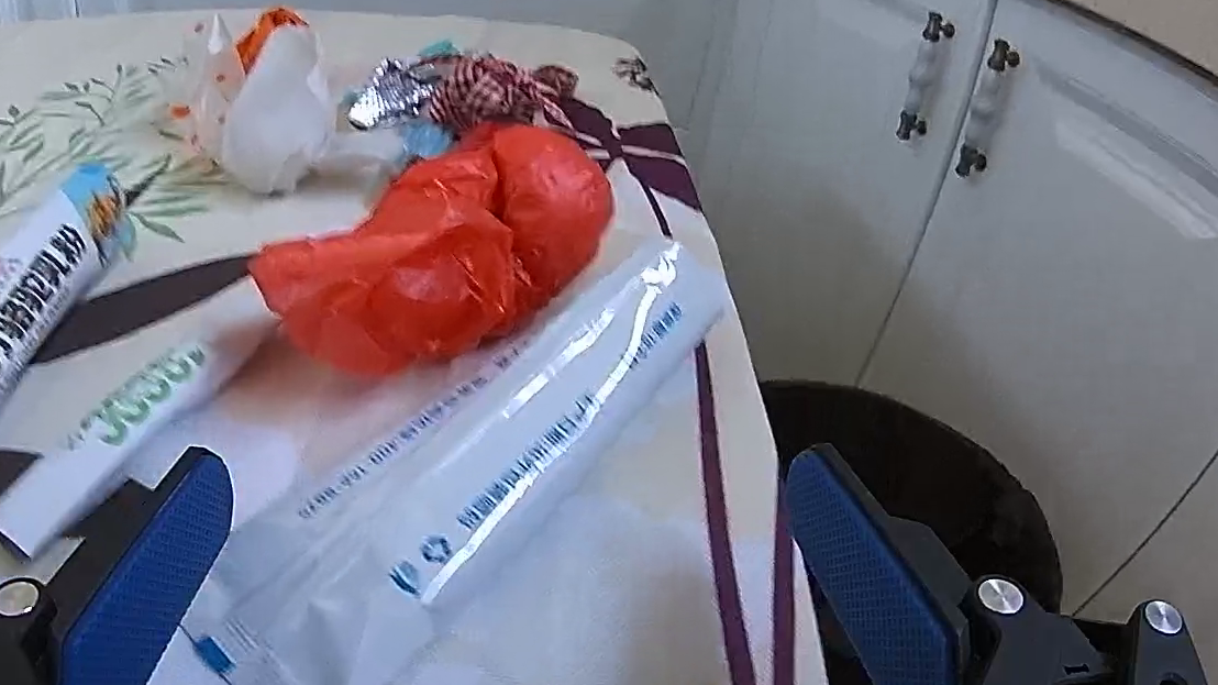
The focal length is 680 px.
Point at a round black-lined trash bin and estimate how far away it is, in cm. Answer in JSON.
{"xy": [915, 465], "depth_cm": 40.2}
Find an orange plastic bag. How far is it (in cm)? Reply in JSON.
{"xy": [482, 232], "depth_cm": 14.7}
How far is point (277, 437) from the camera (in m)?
0.14
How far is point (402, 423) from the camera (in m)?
0.14
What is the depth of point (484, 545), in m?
0.11
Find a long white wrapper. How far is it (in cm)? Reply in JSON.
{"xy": [322, 594], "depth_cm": 10.4}
